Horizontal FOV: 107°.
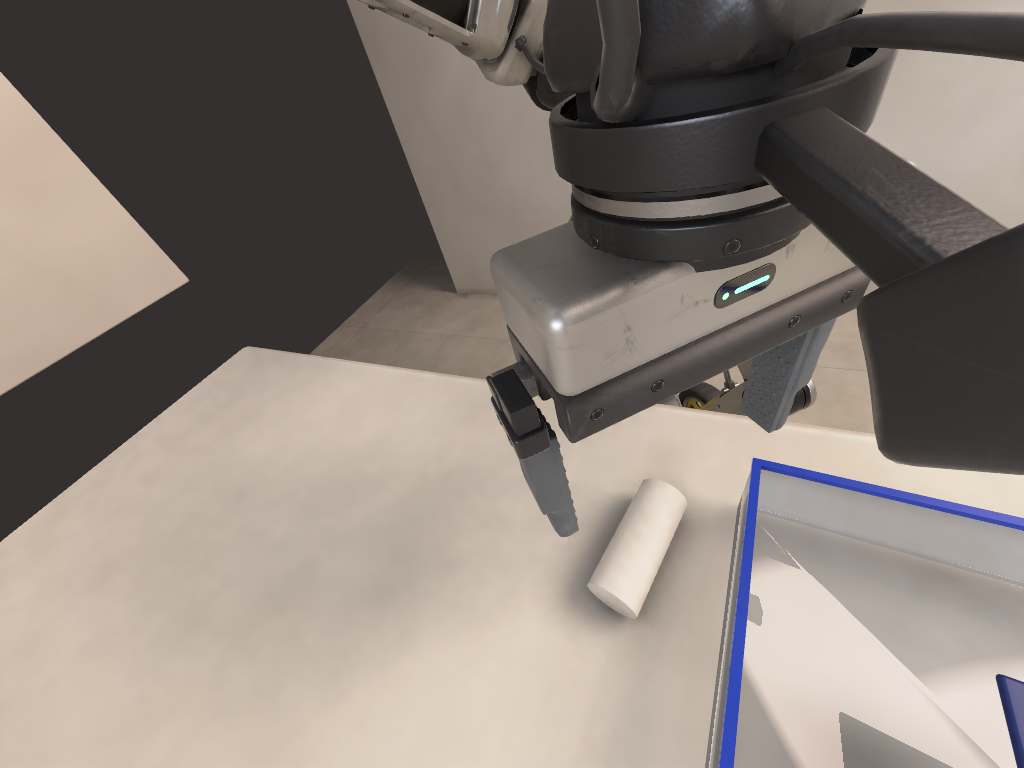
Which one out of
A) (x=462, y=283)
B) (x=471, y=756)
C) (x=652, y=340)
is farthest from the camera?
(x=462, y=283)

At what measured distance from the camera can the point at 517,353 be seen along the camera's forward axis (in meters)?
0.139

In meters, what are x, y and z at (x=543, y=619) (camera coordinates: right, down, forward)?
(0.023, 0.168, 0.273)

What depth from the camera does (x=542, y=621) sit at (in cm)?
27.2

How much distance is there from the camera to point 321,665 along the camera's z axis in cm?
28.5

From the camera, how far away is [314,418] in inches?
19.52

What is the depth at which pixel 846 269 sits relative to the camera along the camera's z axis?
11.4cm

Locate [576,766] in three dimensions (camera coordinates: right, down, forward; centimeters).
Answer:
(3.7, 21.8, 21.7)

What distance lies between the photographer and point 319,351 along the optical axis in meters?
2.175

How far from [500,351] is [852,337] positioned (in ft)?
4.398

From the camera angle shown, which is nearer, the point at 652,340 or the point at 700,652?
the point at 652,340

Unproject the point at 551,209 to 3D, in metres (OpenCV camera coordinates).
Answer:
(0.174, -0.770, 1.682)

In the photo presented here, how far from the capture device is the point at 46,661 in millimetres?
340

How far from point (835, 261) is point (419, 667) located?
32.6 centimetres

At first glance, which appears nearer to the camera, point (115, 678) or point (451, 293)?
point (115, 678)

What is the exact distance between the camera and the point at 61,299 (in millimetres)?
845

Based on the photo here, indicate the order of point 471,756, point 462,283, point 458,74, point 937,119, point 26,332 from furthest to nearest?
point 462,283, point 458,74, point 937,119, point 26,332, point 471,756

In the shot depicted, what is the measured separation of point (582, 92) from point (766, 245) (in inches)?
2.06

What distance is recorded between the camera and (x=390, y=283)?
260.1 centimetres

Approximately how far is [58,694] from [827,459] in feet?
2.162

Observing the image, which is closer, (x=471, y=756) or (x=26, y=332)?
(x=471, y=756)

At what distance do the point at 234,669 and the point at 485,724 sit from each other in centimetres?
20.9

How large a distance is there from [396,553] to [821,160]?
14.32 inches
